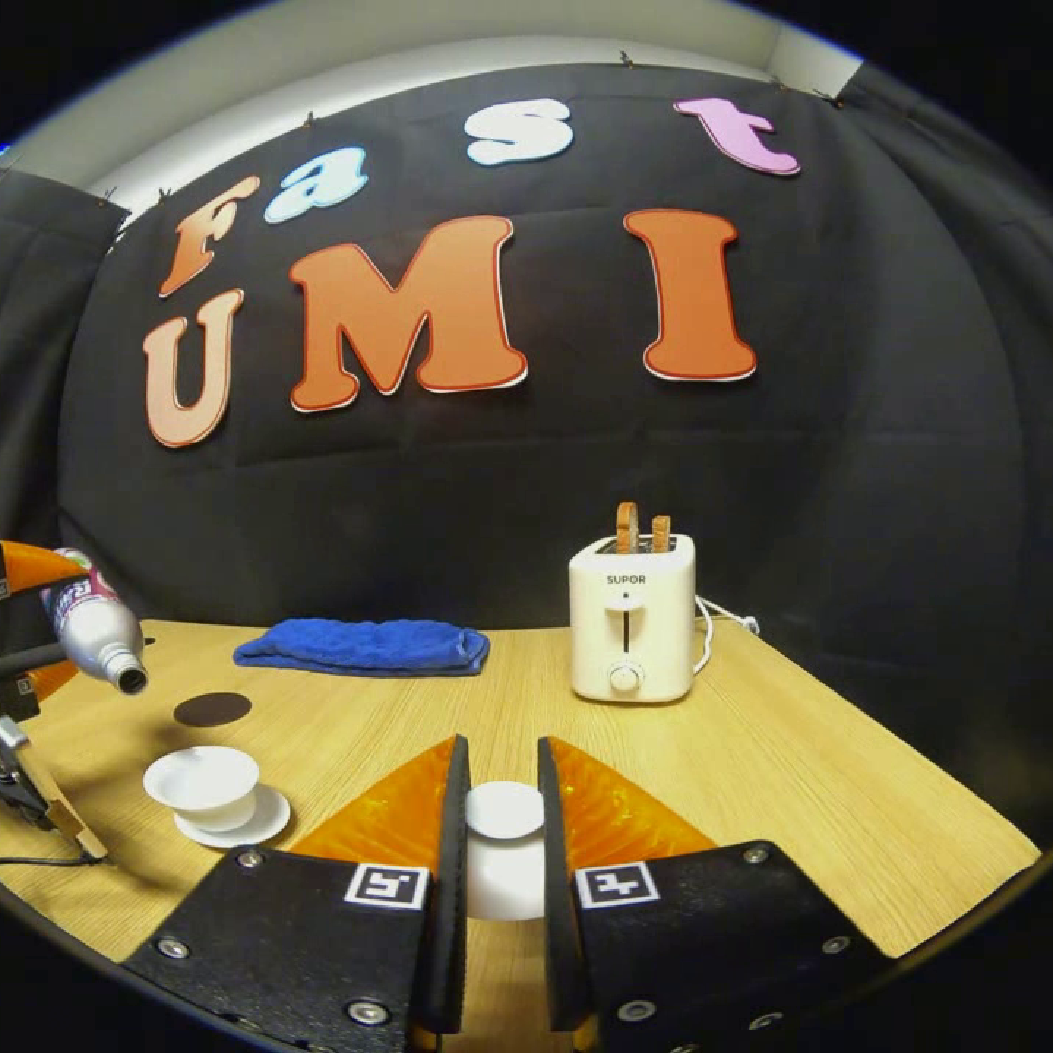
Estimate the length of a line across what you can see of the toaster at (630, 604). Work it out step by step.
True size ≈ 12.2 cm
Edge pixels: (567, 606), (696, 603)
Size in pixels = √((696 − 567)² + (606 − 603)²) = 129 px
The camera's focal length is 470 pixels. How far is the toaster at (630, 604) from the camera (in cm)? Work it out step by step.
Distance = focal length × true size / size in pixels = 470 × 12.2 / 129 = 44.4 cm
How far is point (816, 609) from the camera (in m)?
0.573
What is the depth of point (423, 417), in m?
0.643
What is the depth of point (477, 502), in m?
0.664
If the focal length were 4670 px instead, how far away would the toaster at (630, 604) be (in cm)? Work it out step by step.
Distance = focal length × true size / size in pixels = 4670 × 12.2 / 129 = 441.7 cm
